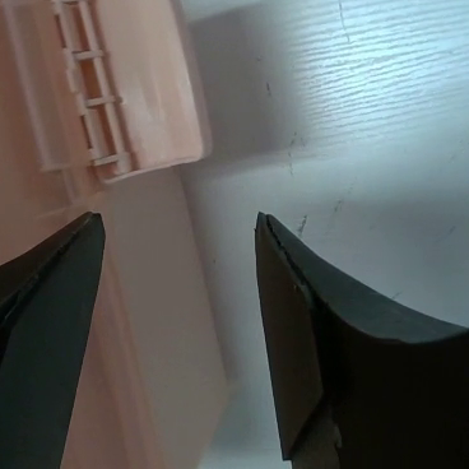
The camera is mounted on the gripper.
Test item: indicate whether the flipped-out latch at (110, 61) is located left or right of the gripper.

From what I can see, left.

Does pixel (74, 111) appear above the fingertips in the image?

Yes.

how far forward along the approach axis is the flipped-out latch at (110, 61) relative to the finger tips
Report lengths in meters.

The flipped-out latch at (110, 61): 0.079 m.

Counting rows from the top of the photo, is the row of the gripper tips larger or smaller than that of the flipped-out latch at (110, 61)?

The row number is larger for the gripper tips.

